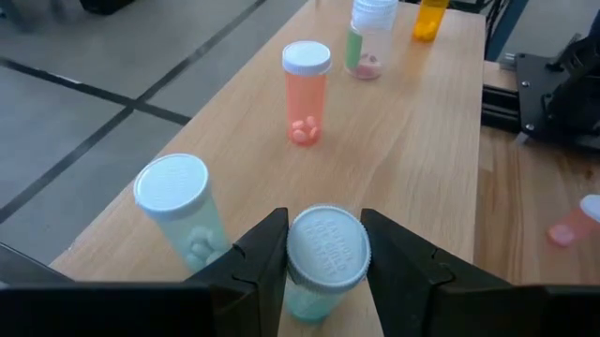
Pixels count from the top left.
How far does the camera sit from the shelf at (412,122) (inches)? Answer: 8.3 inches
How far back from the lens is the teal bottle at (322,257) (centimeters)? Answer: 9.1 centimeters
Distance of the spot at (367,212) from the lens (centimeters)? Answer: 10.2 centimeters
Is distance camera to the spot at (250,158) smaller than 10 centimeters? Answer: No
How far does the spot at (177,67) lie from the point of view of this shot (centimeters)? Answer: 205.4 centimeters
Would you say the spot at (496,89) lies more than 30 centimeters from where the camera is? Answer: Yes
